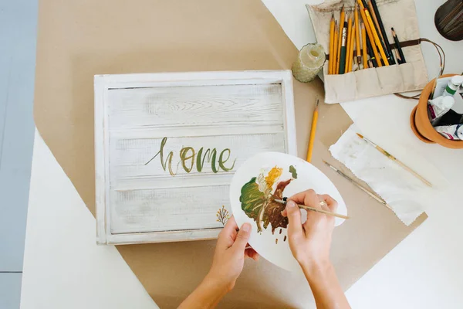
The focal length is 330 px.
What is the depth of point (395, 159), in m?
0.810
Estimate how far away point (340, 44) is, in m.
0.830
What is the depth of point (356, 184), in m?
0.812
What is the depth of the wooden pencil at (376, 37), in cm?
82.3
